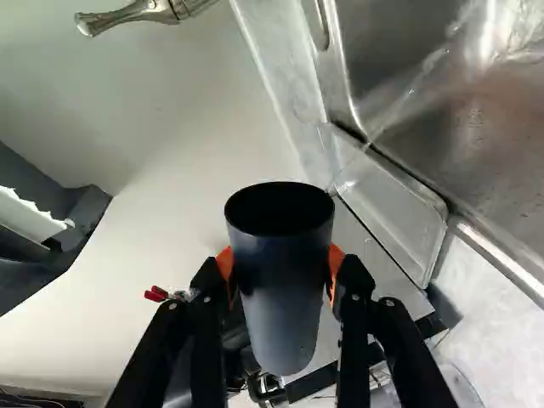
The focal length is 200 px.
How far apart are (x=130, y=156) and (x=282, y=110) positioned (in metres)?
0.338

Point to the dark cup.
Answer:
(280, 297)

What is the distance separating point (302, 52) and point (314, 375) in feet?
1.865

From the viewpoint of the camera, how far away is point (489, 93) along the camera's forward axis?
0.265m

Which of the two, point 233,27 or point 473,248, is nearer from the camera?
point 473,248

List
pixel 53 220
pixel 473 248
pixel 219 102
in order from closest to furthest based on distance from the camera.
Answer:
pixel 473 248 < pixel 53 220 < pixel 219 102

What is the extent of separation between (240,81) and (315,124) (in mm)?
183

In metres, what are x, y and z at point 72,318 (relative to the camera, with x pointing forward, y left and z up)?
(0.696, 0.731, -0.379)

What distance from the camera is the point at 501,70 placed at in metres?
0.265

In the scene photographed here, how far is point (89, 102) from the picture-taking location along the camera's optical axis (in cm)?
35.5

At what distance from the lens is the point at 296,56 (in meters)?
0.374

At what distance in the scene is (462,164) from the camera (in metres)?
0.239

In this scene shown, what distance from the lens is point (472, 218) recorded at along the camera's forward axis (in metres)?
0.209

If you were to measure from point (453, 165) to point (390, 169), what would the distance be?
0.070m

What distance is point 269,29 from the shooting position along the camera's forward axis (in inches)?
13.46

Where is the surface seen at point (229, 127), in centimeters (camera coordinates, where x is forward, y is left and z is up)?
(45.0, 11.0, 18.5)

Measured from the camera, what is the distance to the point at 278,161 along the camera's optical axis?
0.535 meters

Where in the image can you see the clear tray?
[387, 208]

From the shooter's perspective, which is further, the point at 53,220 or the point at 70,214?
the point at 70,214
